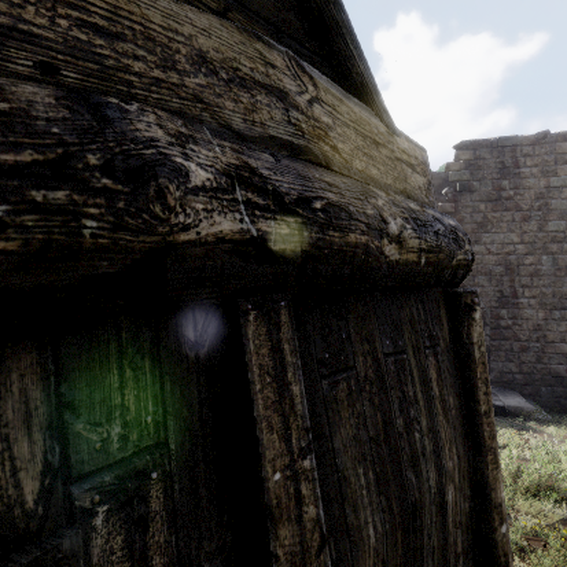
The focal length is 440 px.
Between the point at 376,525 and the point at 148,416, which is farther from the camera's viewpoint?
the point at 376,525

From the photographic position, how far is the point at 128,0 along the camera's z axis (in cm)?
101

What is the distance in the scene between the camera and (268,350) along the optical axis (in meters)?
1.25

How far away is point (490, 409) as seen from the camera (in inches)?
113

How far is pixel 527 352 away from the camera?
694 inches

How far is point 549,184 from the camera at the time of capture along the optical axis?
17316 millimetres

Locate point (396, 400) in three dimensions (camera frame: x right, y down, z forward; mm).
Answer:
(490, 514, 2000)

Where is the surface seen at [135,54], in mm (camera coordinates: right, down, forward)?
(-354, -545, 1007)

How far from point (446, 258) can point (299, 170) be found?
1.36 m

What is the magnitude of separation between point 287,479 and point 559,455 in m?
12.6

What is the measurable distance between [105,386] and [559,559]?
7694 millimetres

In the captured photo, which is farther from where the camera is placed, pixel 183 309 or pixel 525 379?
pixel 525 379

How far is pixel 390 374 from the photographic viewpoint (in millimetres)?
1998

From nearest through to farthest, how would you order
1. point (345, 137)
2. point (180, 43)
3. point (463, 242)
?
point (180, 43) < point (345, 137) < point (463, 242)

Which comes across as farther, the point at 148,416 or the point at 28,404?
the point at 148,416

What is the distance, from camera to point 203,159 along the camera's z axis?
1.02 metres

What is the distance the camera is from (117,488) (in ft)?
2.99

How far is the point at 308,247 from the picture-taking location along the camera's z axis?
1.34 meters

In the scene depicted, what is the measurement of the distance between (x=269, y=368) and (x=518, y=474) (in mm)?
10057

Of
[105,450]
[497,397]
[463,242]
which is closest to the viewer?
[105,450]

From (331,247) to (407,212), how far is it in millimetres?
796

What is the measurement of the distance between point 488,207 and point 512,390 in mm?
7053

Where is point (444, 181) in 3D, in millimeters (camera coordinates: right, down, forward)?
(8232, -5304, 23372)
